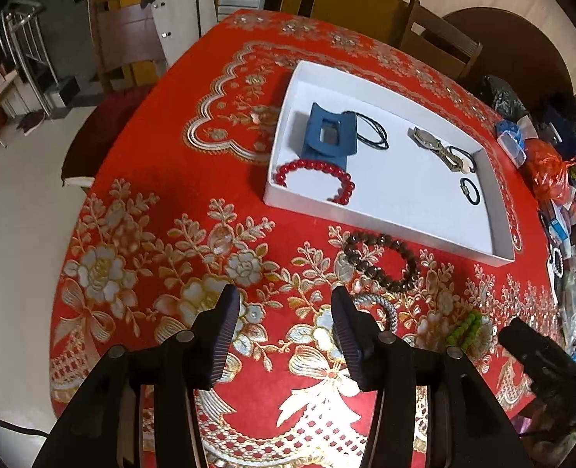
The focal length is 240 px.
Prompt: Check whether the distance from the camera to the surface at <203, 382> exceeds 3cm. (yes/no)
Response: Yes.

